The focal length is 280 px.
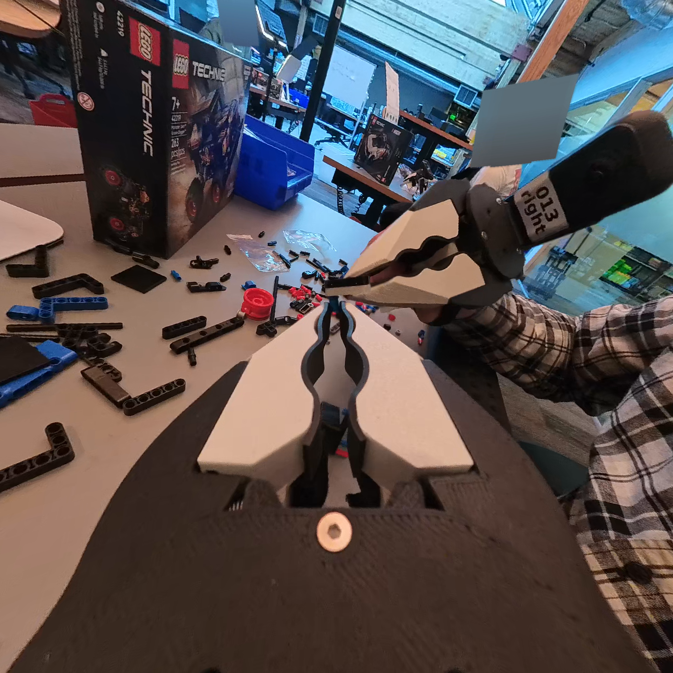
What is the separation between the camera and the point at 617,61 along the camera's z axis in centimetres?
378.4

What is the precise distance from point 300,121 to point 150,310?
487.0 centimetres

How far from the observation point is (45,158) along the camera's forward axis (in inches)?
14.84

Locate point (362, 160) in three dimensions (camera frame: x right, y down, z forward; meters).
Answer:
(0.163, -1.086, 1.737)

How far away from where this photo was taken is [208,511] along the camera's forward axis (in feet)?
0.182

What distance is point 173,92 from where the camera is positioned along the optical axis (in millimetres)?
230

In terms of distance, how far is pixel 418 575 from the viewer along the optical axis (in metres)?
0.044

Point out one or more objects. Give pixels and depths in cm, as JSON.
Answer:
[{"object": "blue bin", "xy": [273, 167], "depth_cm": 48.4}, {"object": "blue beam", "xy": [73, 304], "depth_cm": 22.2}, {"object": "grey table", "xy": [109, 437], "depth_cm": 17.1}, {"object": "red wheel hub", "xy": [257, 300], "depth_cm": 29.8}]

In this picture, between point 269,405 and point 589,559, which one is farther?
point 589,559

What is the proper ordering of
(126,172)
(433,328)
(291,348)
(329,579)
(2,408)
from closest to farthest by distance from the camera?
(329,579) < (291,348) < (2,408) < (126,172) < (433,328)

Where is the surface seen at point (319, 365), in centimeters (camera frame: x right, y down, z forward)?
(-0.6, 1.1, 10.8)

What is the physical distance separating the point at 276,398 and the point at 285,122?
4895 mm

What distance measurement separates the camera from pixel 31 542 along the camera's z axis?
0.130 m

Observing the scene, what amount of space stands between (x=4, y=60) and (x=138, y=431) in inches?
169.63

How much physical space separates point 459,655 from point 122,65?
35.1cm

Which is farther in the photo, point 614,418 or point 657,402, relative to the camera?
point 614,418

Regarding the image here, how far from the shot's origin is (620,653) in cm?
4.0

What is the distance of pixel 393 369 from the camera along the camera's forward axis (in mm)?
91
